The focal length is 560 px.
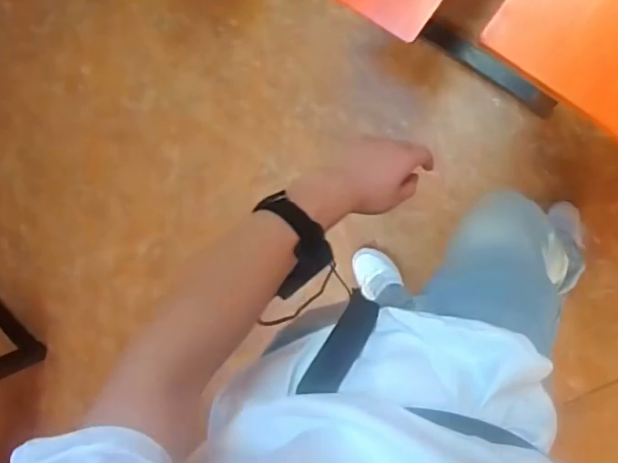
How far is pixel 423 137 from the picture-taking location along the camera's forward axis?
1451 mm

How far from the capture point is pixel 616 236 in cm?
124.4

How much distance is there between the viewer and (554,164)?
4.348ft

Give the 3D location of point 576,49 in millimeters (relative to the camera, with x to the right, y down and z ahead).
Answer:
(315, -225, 593)

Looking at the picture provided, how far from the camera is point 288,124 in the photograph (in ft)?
5.083

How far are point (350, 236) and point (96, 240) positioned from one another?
835 millimetres

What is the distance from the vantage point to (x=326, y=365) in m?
0.446

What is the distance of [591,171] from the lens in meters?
1.250

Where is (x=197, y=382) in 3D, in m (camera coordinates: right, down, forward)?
(-0.084, 0.103, 0.381)

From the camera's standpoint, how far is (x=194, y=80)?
5.231 feet

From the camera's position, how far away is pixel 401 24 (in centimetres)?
103.1

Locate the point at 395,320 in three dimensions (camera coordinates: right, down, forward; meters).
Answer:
(0.079, 0.083, 0.512)

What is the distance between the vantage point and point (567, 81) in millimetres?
604
